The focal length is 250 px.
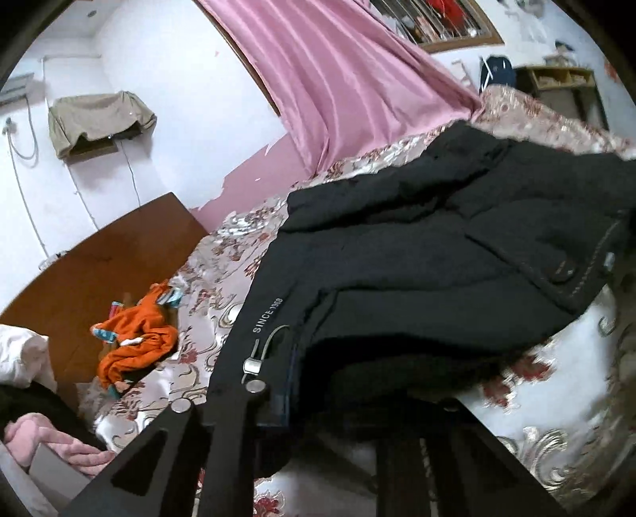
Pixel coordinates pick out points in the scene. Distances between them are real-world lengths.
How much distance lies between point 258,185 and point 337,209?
121.8cm

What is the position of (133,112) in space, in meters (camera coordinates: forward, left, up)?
(1.075, 1.271, 1.158)

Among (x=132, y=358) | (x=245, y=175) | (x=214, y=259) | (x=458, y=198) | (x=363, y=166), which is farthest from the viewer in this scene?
(x=245, y=175)

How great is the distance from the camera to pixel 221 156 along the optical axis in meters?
1.408

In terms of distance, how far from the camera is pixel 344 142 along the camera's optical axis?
119.2 cm

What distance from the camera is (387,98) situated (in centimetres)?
103.5

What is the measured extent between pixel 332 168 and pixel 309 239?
79.2 centimetres

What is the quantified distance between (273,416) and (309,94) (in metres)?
1.468

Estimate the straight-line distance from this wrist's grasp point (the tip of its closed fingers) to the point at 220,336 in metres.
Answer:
0.220

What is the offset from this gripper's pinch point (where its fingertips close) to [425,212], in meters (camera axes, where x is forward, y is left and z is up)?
(0.217, -0.176, 0.134)

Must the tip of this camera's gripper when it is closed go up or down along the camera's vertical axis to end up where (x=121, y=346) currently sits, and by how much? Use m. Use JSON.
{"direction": "down", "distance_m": 0.154}

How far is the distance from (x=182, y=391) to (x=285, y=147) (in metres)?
1.396

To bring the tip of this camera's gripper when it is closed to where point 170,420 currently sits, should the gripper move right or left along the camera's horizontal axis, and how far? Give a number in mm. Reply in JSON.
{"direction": "left", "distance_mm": 46}

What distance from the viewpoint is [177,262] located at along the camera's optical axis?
1.276 meters

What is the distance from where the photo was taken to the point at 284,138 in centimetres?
127.4

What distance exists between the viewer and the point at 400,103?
1.019m

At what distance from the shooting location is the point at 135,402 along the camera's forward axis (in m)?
0.331

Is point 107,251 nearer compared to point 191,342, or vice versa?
point 191,342

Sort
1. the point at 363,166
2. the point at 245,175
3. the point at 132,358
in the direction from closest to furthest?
the point at 132,358 < the point at 363,166 < the point at 245,175

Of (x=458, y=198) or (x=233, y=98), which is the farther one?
(x=233, y=98)

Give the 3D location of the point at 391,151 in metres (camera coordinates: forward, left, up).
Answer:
(0.929, -0.341, 0.543)

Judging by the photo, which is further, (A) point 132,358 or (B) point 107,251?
(B) point 107,251

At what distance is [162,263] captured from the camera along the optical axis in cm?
117.2

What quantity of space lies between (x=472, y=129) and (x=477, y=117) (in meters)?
0.840

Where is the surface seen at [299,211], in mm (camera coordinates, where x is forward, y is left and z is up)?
(435, 25, 118)

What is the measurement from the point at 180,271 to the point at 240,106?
1070mm

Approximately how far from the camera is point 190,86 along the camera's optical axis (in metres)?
1.164
